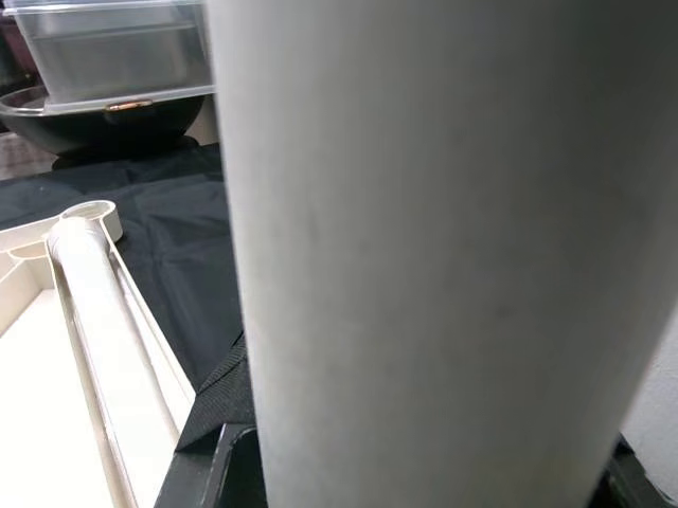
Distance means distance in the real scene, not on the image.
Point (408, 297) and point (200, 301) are thirteen inches apart.
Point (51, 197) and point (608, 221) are twenty-six inches apart.
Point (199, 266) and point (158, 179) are ten inches apart.
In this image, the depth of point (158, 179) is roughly twenty-four inches.
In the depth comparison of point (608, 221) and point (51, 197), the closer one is point (608, 221).
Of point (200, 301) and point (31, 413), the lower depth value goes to point (31, 413).
